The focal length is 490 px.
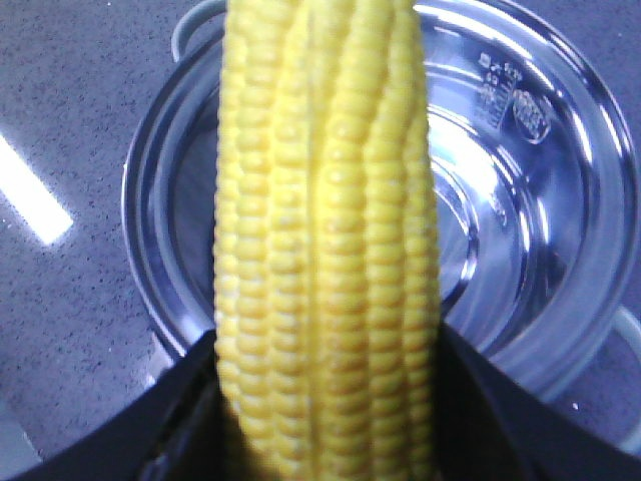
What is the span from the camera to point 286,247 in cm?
8.8

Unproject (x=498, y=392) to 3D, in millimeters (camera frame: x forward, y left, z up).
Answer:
(83, -30, -27)

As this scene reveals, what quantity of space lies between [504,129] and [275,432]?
253mm

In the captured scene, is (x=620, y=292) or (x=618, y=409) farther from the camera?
(x=618, y=409)

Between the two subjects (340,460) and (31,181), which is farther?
(31,181)

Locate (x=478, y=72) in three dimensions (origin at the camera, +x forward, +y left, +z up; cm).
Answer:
(28.6, -9.3, 9.0)

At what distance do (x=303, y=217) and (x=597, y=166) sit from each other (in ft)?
0.631

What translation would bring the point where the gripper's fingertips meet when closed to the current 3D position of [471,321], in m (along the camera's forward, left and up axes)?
(0.155, -0.081, -0.019)

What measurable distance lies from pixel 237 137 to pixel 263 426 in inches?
2.04

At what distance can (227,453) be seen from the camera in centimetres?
6.8

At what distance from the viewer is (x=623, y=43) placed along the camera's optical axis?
0.416m

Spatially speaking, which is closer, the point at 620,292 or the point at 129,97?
the point at 620,292

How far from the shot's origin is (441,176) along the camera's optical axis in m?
0.321

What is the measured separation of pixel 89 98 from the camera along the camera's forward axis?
0.447 m

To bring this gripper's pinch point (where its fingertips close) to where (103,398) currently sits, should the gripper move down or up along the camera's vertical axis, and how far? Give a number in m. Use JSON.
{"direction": "down", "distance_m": 0.083}

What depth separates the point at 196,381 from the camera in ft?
0.281

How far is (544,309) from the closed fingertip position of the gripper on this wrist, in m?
0.132

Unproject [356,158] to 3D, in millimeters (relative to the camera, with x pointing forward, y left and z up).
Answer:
(92, -7, 13)

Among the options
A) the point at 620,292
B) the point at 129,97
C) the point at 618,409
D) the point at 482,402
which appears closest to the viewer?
the point at 482,402

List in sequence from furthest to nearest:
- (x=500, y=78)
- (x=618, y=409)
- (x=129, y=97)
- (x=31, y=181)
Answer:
1. (x=129, y=97)
2. (x=31, y=181)
3. (x=618, y=409)
4. (x=500, y=78)

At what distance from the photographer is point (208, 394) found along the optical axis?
84 millimetres

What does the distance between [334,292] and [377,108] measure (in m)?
0.035

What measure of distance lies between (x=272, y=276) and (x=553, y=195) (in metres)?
0.212

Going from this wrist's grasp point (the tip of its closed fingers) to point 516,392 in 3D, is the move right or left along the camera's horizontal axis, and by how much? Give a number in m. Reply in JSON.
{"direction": "right", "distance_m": 0.031}

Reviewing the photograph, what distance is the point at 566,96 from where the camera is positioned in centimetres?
24.8

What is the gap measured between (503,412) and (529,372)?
129 millimetres

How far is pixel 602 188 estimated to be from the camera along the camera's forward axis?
221 mm
